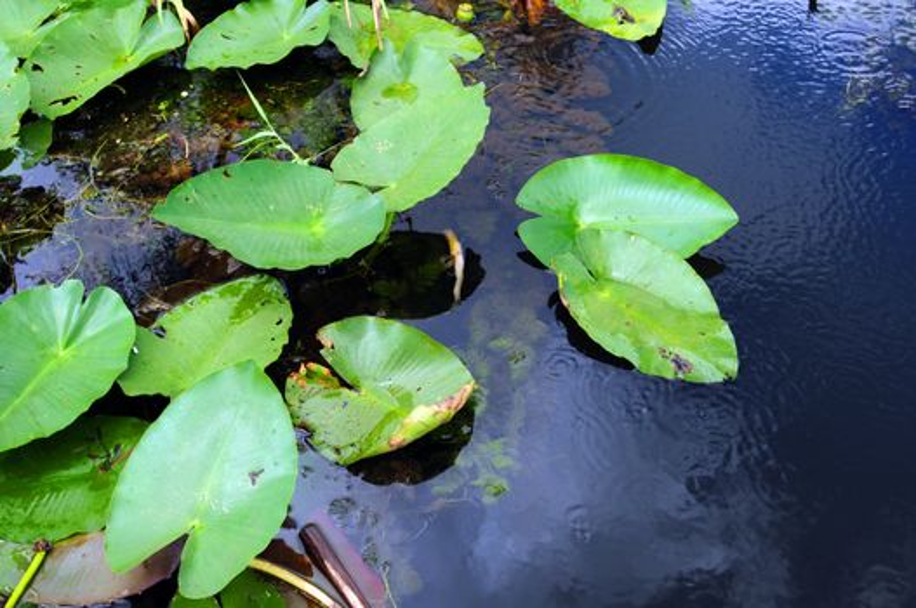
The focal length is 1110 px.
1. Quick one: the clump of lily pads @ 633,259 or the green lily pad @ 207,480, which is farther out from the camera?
clump of lily pads
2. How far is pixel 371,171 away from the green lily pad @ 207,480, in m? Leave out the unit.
0.52
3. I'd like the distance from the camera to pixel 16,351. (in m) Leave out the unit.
1.36
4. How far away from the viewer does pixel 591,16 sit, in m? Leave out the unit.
1.95
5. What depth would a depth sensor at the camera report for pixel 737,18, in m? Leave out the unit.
1.99
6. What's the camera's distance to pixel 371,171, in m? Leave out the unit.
1.55
